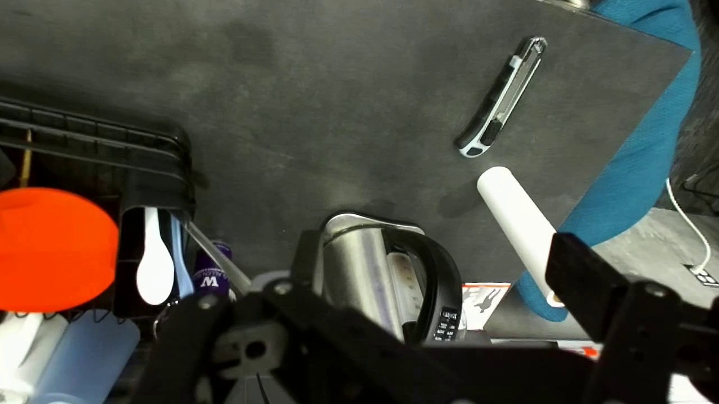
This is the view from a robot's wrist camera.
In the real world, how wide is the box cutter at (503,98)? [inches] Roughly 1.5 inches
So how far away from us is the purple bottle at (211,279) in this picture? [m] Roughly 0.549 metres
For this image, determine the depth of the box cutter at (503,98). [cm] Roughly 50.4 centimetres
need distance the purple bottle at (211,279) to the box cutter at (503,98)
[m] Roughly 0.441 metres
